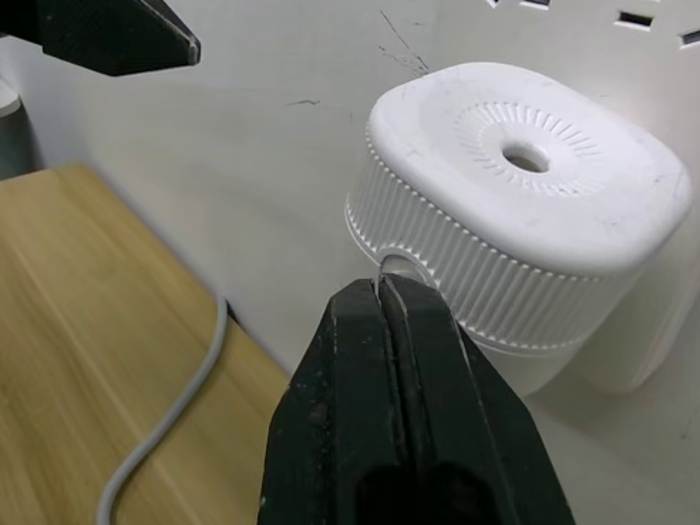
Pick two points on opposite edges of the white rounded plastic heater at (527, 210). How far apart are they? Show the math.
Actual size ≈ 6.1 cm
Edge pixels: (395, 90), (621, 296)
Size in the image = √((621 − 395)² + (296 − 90)²) = 306 px
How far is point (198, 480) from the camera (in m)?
0.303
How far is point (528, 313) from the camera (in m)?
0.098
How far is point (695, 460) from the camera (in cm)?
18.1
